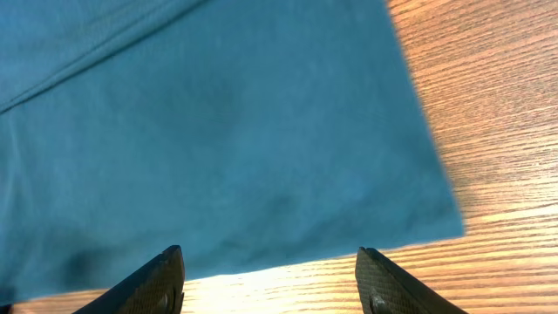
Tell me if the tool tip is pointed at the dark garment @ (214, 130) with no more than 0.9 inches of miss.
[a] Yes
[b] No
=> [b] No
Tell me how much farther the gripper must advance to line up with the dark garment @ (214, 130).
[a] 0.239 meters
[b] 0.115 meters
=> [b] 0.115 meters
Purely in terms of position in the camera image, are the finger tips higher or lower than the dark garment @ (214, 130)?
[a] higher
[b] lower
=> [b] lower
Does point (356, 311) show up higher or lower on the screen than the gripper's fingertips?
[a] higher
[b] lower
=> [b] lower
